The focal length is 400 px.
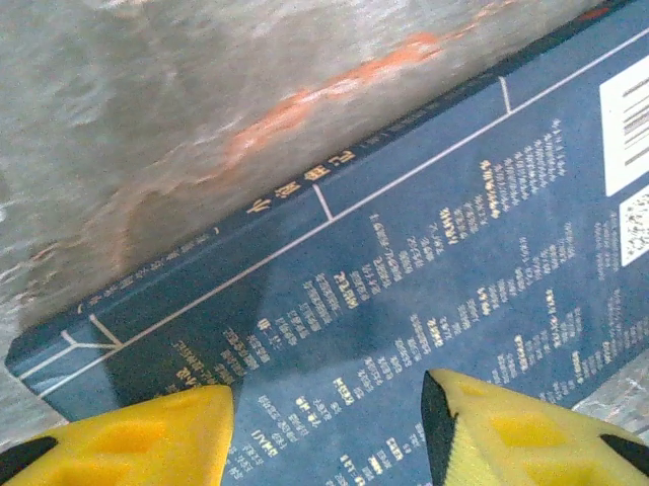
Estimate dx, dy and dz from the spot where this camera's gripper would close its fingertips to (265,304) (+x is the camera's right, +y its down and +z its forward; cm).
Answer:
(-1.3, -2.2, -0.7)

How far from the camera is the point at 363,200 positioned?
87mm

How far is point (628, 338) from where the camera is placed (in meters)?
0.147

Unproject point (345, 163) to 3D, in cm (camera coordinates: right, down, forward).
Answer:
(0.5, -1.7, 8.5)

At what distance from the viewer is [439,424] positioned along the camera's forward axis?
0.258ft

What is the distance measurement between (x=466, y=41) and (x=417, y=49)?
1.4cm

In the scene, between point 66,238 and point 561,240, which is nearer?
point 66,238

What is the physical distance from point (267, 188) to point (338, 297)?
0.030 m

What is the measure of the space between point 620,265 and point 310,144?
11.3cm

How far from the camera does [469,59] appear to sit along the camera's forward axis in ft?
0.305

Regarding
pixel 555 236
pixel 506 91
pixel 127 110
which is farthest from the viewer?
pixel 555 236

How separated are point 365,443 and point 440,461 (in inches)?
1.59

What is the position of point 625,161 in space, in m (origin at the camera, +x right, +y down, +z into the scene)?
(0.087, -0.024, 0.112)

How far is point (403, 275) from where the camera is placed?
0.321ft

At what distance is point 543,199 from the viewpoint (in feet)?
0.349

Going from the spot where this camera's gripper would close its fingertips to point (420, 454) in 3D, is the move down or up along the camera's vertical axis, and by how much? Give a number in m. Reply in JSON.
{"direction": "down", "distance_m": 0.033}

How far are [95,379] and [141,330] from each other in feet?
0.046

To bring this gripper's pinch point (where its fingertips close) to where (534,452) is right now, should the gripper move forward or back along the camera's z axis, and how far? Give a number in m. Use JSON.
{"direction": "back", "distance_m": 0.035}

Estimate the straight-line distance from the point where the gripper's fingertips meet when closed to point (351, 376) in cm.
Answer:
1.2

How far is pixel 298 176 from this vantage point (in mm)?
87

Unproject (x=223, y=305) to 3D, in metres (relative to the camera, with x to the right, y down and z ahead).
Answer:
(-0.020, 0.013, 0.084)

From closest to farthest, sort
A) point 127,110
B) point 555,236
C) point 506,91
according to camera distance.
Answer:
point 127,110, point 506,91, point 555,236

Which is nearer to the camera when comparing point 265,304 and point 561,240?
point 265,304

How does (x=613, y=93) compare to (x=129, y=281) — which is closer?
(x=129, y=281)

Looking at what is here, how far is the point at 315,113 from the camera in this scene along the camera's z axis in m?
0.084

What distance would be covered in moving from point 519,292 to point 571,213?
2.7cm

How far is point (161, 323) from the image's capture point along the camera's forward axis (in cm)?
8.0
